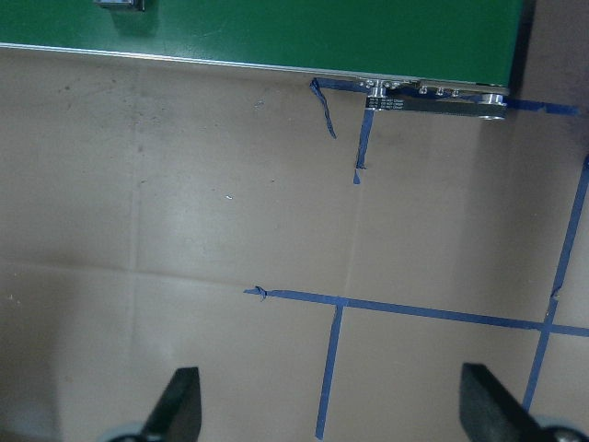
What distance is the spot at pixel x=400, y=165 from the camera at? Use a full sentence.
The camera is separated from the spot at pixel x=400, y=165 by 0.465 m.
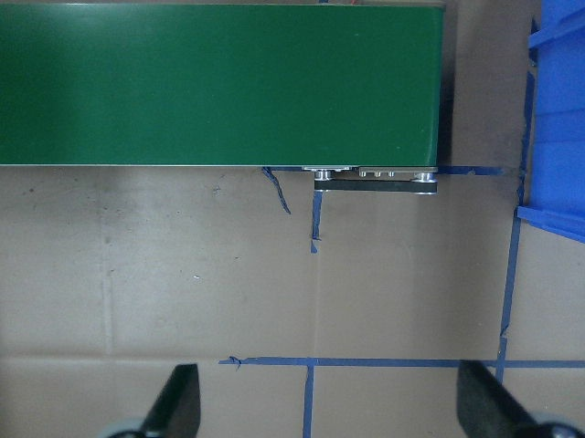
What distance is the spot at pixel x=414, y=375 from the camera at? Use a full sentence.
The camera is separated from the spot at pixel x=414, y=375 by 0.532 m.
